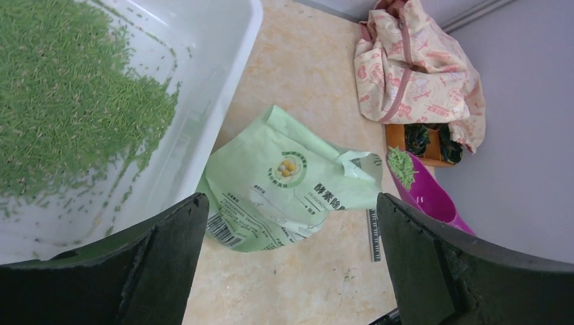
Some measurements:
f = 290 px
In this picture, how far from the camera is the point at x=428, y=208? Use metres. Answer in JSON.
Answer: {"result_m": 0.390}
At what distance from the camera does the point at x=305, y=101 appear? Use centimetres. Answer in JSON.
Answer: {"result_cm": 60.3}
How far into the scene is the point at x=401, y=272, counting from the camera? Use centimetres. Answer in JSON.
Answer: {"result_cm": 11.4}
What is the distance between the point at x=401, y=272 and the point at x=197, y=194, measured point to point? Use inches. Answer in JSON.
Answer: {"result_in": 3.8}
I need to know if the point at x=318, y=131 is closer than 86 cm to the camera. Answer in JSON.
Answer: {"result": true}
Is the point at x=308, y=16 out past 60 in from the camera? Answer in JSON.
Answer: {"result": false}
